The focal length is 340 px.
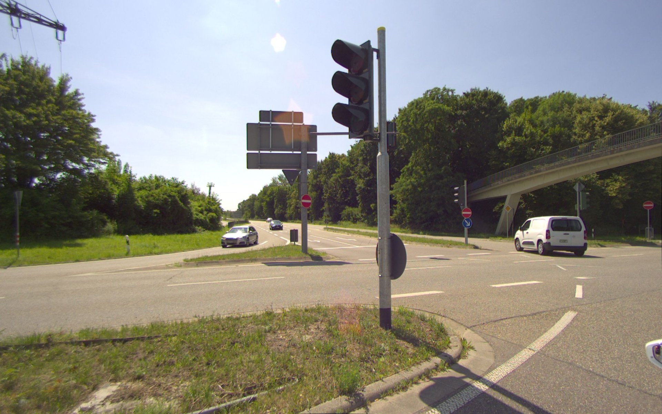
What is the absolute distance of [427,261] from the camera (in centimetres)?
1261

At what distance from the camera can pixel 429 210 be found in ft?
139

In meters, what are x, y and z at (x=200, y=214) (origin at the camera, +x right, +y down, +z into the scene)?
(-14.05, 0.50, 35.95)

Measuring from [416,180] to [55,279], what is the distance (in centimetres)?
3894

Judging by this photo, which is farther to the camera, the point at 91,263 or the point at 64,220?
the point at 64,220

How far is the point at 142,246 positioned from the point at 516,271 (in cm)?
1957

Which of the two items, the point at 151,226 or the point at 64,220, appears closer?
the point at 64,220

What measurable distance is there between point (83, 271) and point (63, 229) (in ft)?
45.2

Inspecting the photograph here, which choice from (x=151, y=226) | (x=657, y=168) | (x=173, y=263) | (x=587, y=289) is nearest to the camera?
(x=587, y=289)

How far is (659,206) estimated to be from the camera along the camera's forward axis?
42.4m

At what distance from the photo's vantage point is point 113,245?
19.3m

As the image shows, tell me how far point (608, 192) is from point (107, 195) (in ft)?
158

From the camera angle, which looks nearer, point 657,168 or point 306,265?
point 306,265

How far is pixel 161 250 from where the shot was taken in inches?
768

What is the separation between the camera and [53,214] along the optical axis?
20881 millimetres

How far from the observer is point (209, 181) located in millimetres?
41295

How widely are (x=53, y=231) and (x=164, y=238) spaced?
6.25 m

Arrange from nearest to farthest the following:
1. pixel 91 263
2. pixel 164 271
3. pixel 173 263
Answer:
pixel 164 271
pixel 173 263
pixel 91 263

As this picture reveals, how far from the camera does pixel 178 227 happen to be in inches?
1228

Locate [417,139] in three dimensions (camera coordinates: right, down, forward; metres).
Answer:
(11.04, -8.81, 44.58)

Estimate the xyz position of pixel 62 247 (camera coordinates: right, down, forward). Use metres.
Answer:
(-14.08, 1.88, 17.66)

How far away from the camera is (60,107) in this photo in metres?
23.8

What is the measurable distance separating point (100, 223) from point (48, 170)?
479 cm
